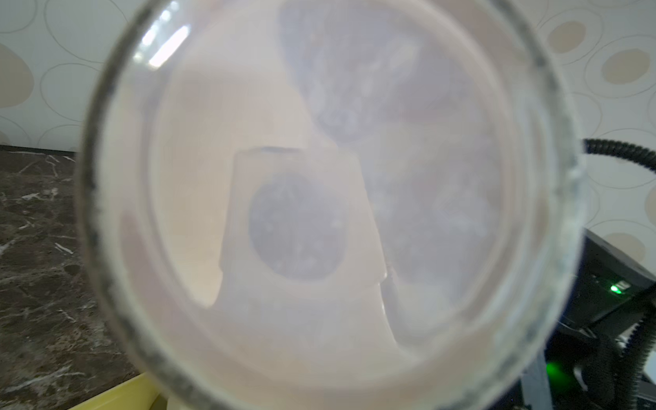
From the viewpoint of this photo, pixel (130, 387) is 0.30 m away.
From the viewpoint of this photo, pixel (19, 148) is 0.40 m away.
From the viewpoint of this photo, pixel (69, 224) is 0.37 m away.
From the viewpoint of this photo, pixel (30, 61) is 0.36 m away.
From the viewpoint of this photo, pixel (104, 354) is 0.31 m away.
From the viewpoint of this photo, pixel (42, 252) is 0.33 m away.
